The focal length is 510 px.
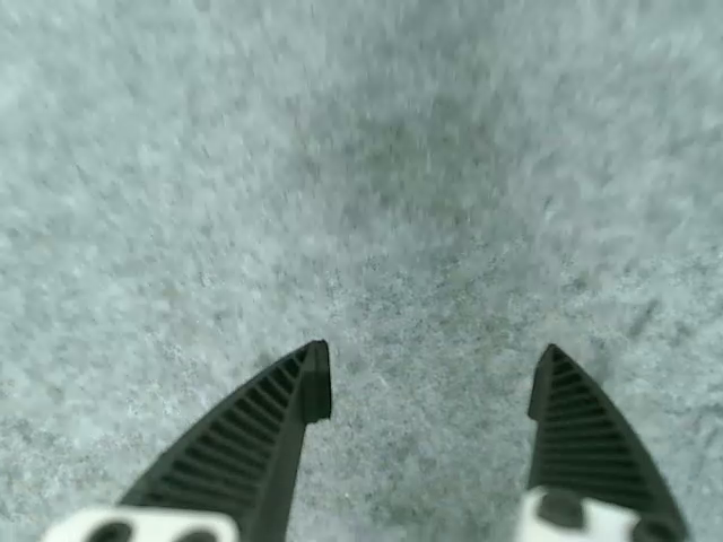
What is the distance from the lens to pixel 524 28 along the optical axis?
194 millimetres

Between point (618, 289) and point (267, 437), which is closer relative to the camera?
point (267, 437)

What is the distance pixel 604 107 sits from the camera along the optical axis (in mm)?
196

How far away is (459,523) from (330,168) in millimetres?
150

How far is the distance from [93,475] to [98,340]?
0.06 m

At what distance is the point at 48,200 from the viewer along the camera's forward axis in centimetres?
19.6

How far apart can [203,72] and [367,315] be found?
0.365ft

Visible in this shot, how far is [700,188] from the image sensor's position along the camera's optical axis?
0.20 m

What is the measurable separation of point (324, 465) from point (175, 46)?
0.17 meters

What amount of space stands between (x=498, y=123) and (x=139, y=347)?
164mm

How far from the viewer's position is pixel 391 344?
201 mm

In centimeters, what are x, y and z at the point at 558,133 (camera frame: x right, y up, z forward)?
(7.6, 5.3, 19.6)

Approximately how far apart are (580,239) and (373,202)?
81mm

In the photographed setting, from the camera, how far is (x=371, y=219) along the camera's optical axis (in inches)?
7.78

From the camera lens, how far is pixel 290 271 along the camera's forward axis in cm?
19.9

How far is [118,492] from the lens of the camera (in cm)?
20.5

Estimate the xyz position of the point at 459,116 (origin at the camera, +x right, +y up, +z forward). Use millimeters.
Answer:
(38, 60, 195)

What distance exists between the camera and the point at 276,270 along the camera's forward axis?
0.652 feet

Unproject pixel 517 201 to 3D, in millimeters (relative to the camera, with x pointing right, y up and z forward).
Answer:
(61, 28, 197)

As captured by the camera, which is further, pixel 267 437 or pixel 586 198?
pixel 586 198

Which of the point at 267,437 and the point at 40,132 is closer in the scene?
the point at 267,437
